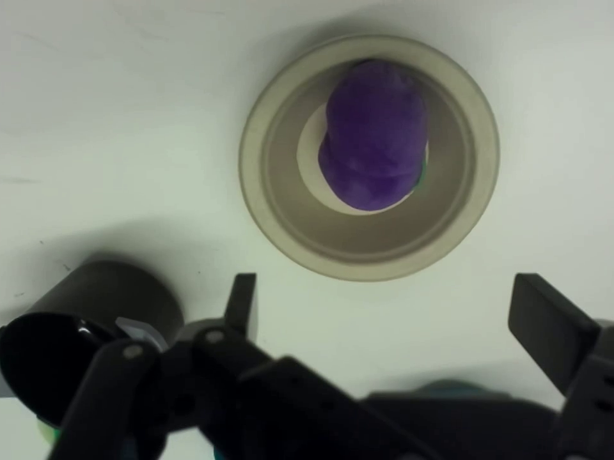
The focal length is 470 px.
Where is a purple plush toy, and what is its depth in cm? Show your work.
Location: (385, 158)
Endpoints: (363, 209), (387, 62)
Size in the image = sqrt((387 - 363)**2 + (209 - 62)**2) = 149 px
True size ~ 8.4 cm
Distance from the camera = focal length * true size / size in the image = 470 * 8.4 / 149 = 26.5 cm
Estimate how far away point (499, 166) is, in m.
0.319
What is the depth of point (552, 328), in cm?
13.4
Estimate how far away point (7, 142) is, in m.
0.342
